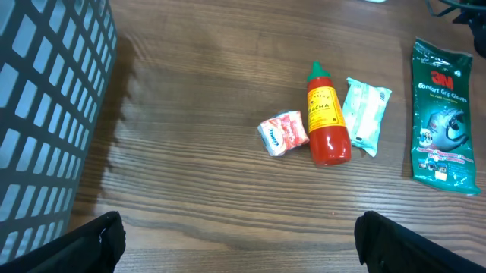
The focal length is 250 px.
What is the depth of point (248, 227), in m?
0.363
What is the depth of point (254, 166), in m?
0.387
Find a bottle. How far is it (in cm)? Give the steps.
Location: (328, 131)
Endpoints: (308, 114), (341, 111)
Size in pixels = sqrt((341 - 308)^2 + (114 - 111)^2) = 33 px
True size ≈ 4.9 cm
Distance = focal length * true size / size in pixels = 250 * 4.9 / 33 = 37.1 cm
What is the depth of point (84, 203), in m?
0.330
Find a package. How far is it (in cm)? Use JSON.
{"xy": [443, 155], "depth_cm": 44.3}
